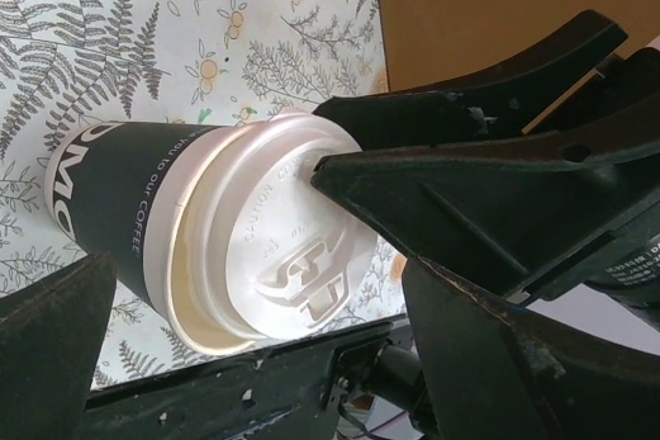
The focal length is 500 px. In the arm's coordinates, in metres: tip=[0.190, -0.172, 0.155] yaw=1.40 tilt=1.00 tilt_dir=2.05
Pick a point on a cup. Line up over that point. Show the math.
Cup: pixel (213, 223)
Going straight down, the gripper lands at: (239, 258)
Gap right in the picture: about -0.004 m
Gap up in the picture: about 0.011 m
Picture right, in the arm's axes = (cos(yaw), sin(yaw)) = (cos(1.40), sin(1.40)) = (0.170, 0.985)
Picture up, in the arm's axes = (-sin(yaw), cos(yaw)) = (-0.985, 0.170)
Move = gap right * picture right + gap up * picture up = -0.004 * (0.170, 0.985) + 0.011 * (-0.985, 0.170) = (-0.012, -0.002) m
Goal = tip + move = (0.190, -0.172) + (-0.012, -0.002) = (0.178, -0.174) m
Distance to move = sqrt((-0.012)^2 + (-0.002)^2) = 0.012 m
Already lined up (within 0.02 m)? 0.012 < 0.02, so yes
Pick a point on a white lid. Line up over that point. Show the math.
White lid: pixel (280, 258)
Going straight down, the gripper lands at: (239, 258)
Gap right in the picture: about 0.018 m
Gap up in the picture: about -0.007 m
Picture right, in the arm's axes = (cos(yaw), sin(yaw)) = (cos(1.40), sin(1.40)) = (0.170, 0.985)
Picture up, in the arm's axes = (-sin(yaw), cos(yaw)) = (-0.985, 0.170)
Move = gap right * picture right + gap up * picture up = 0.018 * (0.170, 0.985) + (-0.007) * (-0.985, 0.170) = (0.010, 0.017) m
Goal = tip + move = (0.190, -0.172) + (0.010, 0.017) = (0.200, -0.155) m
Distance to move = sqrt(0.010^2 + 0.017^2) = 0.01972 m
Already lined up (within 0.02 m)? 0.01972 < 0.02, so yes
